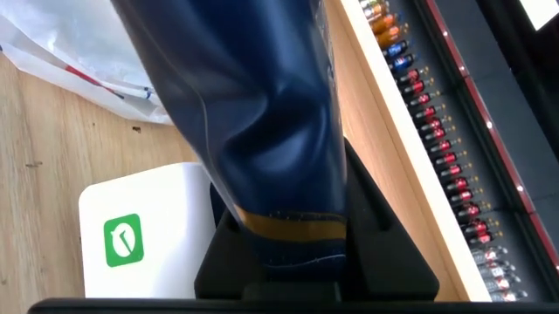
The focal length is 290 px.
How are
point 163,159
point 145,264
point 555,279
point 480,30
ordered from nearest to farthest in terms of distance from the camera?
point 145,264, point 163,159, point 555,279, point 480,30

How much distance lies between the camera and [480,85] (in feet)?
5.92

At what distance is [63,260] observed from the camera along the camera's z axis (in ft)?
0.39

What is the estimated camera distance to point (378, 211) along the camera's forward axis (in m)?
0.08

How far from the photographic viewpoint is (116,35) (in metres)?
0.15

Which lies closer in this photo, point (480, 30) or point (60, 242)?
point (60, 242)

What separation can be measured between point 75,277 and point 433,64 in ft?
7.22

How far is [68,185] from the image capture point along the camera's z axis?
0.429 ft

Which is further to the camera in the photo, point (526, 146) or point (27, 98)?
point (526, 146)

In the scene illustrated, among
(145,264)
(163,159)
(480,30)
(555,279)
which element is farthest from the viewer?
(480,30)

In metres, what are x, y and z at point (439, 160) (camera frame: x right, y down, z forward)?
(1.043, 0.016, 1.821)

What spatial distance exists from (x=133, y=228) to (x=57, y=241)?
35 mm

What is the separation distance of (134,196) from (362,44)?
0.31 metres

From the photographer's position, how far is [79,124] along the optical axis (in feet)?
0.48

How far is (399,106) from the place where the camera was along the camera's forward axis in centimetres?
31.4

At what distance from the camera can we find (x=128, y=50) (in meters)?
0.16

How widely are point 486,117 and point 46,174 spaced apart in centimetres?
214.6

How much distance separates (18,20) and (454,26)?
88.81 inches

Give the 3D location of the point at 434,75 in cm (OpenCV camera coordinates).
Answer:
(104.3, -55.4, 187.7)

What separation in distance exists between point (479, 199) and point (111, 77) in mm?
2130

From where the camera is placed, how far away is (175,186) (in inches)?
4.52

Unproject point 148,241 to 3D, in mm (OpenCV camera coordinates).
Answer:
(-51, 33, 113)

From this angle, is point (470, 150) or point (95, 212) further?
point (470, 150)
